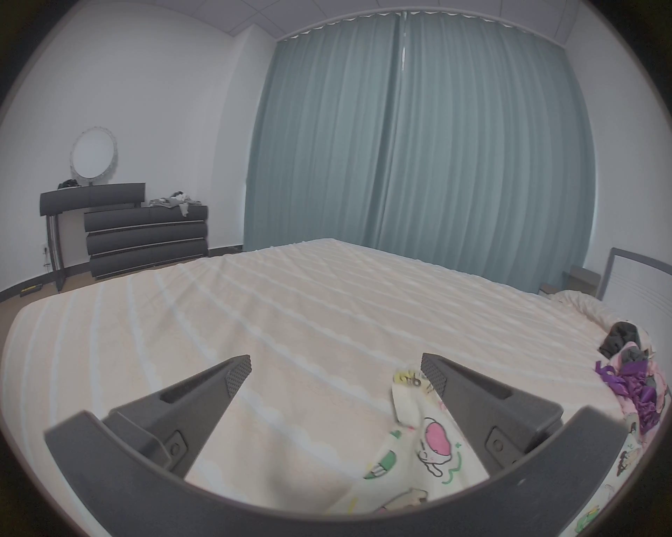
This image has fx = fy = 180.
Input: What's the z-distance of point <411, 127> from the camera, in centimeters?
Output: It's roughly 105.1 centimeters from the lens.
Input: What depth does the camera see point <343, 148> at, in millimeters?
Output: About 1303 millimeters.
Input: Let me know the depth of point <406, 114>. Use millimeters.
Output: It's roughly 1036 millimeters from the lens.
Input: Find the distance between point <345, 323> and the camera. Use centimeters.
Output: Roughly 30.6 centimeters.
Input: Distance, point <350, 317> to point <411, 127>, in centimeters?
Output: Straight line: 142.4 centimeters.
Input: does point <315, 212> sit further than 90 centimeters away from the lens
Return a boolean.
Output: true
